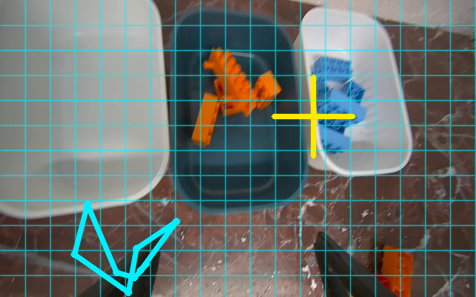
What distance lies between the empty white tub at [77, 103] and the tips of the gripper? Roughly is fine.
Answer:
277 millimeters
